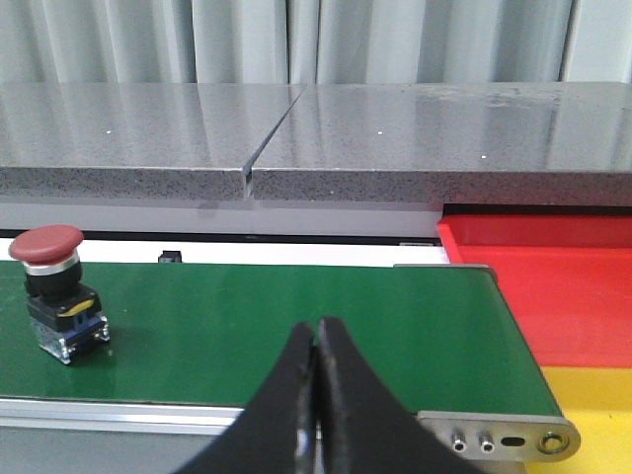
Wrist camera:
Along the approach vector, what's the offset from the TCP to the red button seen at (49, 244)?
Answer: 0.153 meters.
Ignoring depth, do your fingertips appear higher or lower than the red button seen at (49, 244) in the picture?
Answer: Lower.
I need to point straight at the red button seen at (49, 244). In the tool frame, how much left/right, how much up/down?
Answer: Left 0.150 meters, down 0.034 meters.
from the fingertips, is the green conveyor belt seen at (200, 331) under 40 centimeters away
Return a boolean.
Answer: True
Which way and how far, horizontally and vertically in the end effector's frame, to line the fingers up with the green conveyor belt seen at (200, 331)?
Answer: Left 0.077 meters, down 0.105 meters.
